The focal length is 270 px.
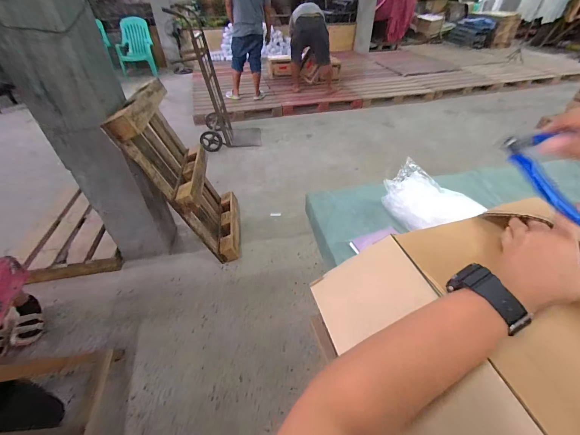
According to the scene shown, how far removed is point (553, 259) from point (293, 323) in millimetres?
1309

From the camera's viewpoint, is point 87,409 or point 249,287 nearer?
point 87,409

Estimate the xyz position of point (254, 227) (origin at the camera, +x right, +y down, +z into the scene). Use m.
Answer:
(-0.256, 0.070, 1.885)

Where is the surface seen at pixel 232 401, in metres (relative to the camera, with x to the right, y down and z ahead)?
(-0.264, 0.832, 1.209)

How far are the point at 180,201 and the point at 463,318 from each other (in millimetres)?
1402

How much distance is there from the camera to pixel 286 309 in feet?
4.884

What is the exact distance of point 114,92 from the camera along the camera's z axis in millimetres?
1307

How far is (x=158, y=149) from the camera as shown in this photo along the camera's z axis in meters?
1.496

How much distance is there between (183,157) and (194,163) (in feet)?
0.489

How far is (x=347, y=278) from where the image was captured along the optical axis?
381mm

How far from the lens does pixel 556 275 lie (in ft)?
0.852

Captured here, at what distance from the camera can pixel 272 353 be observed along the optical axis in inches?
52.96

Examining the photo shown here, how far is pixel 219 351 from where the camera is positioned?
4.434 ft

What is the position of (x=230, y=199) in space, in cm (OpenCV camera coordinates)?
(-47.2, -13.8, 211.1)

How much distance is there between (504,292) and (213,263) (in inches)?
66.70

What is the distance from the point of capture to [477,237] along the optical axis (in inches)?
14.39

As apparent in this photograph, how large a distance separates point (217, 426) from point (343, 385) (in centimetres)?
125.0

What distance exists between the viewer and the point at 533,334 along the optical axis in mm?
269

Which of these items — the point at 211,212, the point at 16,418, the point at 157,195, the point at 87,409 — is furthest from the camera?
the point at 211,212

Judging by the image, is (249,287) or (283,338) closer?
(283,338)

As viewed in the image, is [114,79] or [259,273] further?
[259,273]

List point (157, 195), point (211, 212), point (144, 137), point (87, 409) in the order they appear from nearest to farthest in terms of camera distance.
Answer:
point (87, 409) < point (144, 137) < point (157, 195) < point (211, 212)

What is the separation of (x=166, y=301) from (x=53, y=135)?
3.385 feet
